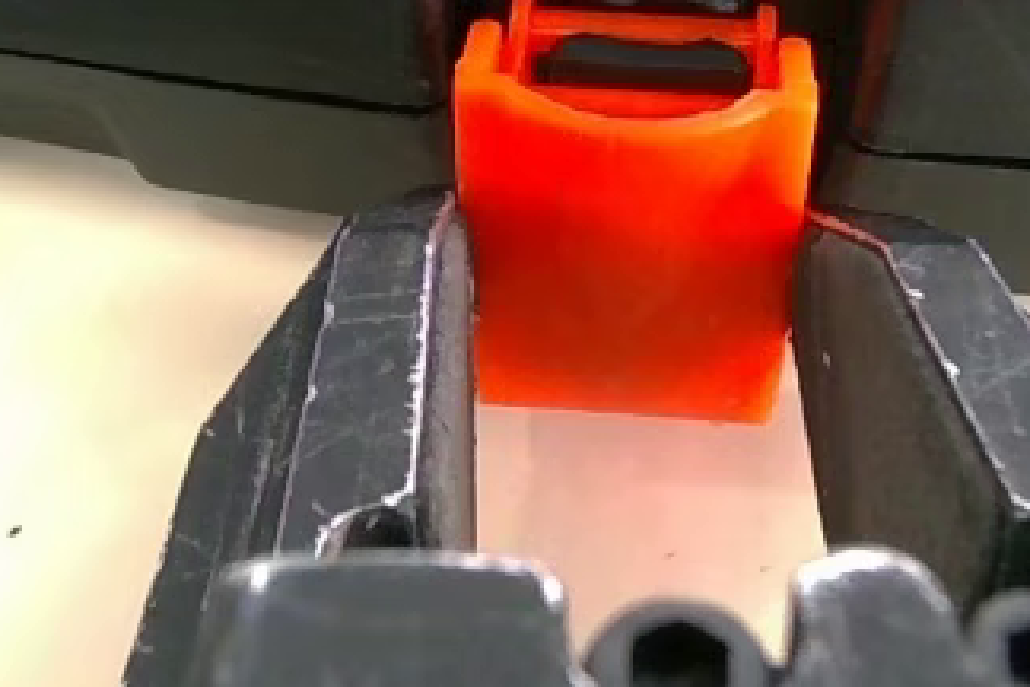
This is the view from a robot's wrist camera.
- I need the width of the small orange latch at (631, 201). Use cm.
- 2.8 centimetres
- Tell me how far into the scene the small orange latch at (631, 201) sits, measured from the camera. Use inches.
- 4.0 inches
